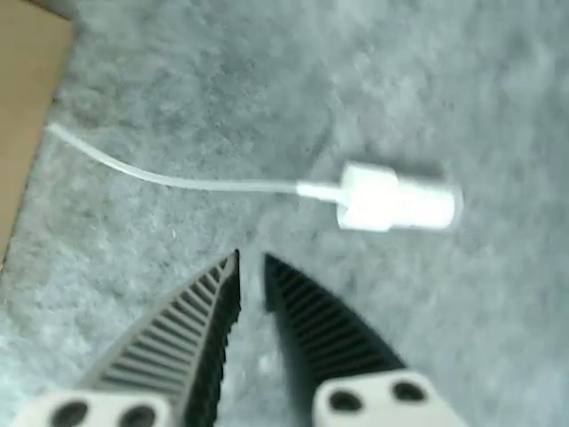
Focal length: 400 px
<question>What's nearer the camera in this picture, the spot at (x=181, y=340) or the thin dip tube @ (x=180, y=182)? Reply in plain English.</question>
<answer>The spot at (x=181, y=340) is closer to the camera.</answer>
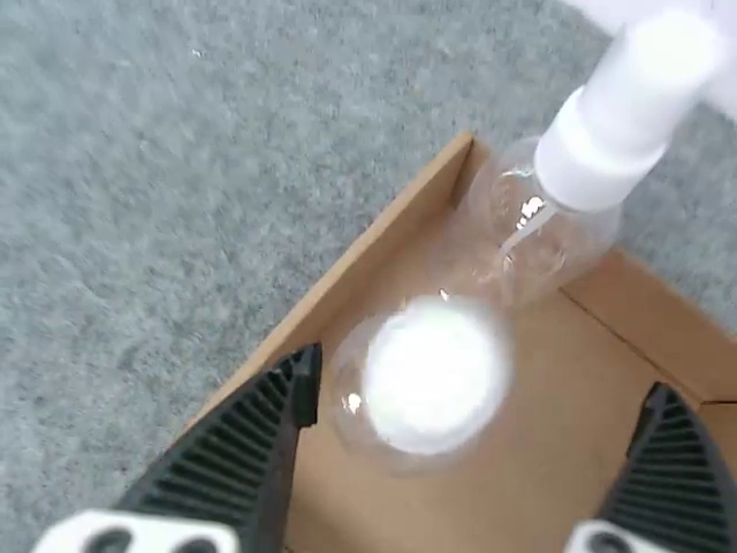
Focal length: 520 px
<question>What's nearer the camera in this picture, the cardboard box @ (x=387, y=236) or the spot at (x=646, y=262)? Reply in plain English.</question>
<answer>The cardboard box @ (x=387, y=236) is closer to the camera.</answer>
